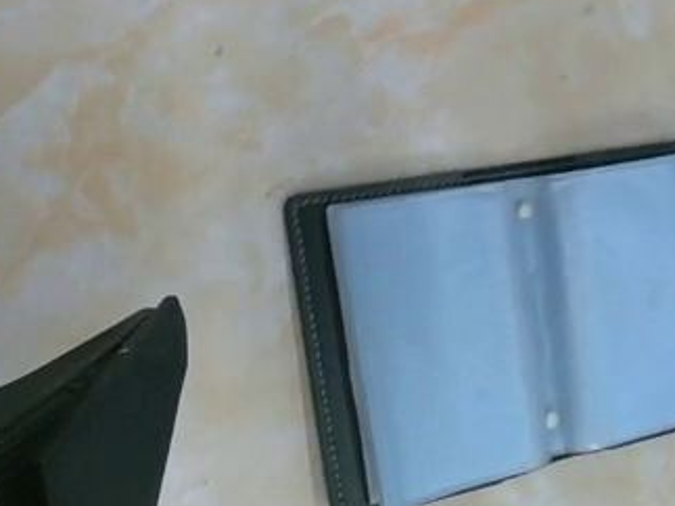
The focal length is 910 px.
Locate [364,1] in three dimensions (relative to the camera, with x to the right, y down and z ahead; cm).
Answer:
(0.9, -8.1, 28.6)

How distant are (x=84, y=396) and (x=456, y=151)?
8.02 inches

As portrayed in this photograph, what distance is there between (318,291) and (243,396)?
3.9 centimetres

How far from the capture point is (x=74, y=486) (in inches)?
4.30

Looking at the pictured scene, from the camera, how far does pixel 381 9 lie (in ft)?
0.944

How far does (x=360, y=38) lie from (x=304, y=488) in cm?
14.3

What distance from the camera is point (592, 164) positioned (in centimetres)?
29.9

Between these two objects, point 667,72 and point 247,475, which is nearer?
point 247,475

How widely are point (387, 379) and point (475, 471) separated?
43 millimetres

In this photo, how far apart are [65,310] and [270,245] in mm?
62

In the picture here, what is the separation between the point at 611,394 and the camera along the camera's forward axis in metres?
0.305

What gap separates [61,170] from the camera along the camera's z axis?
268 millimetres

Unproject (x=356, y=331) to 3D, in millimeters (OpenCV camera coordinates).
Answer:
(7, 24, 277)

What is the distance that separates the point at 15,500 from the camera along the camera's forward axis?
3.77 inches

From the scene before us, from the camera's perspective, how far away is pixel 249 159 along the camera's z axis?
281 mm

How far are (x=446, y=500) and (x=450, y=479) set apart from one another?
1.8cm

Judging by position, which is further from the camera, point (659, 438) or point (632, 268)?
point (659, 438)

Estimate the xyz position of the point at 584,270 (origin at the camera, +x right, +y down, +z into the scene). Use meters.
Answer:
(0.084, 0.006, 0.298)

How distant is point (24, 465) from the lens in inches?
3.83

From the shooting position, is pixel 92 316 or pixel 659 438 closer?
pixel 92 316

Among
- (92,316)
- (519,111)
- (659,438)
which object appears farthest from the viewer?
(659,438)

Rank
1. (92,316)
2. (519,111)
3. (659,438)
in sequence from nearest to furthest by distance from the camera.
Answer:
(92,316) → (519,111) → (659,438)

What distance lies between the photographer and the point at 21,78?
263mm
